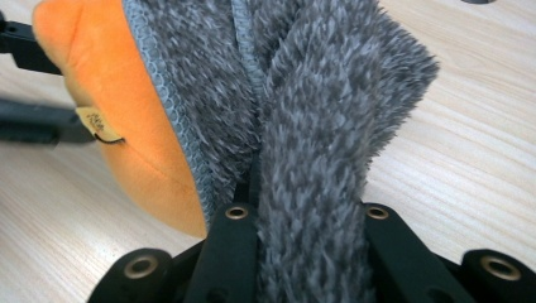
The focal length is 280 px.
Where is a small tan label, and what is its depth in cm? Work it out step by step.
Position in the image: (95, 124)
Edge pixels: (79, 108), (114, 142)
Apparent span = √((114 - 79)² + (142 - 108)²) = 49 px
Actual span ≈ 1.6 cm
Distance from the camera = focal length × actual span / apparent span = 280 × 1.6 / 49 = 9.1 cm
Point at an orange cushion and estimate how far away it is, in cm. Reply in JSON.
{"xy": [119, 126], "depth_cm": 9.8}
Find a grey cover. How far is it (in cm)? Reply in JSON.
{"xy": [304, 126], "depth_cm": 7.4}
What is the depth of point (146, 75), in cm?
9.9
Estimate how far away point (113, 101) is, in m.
0.097
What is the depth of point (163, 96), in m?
0.089
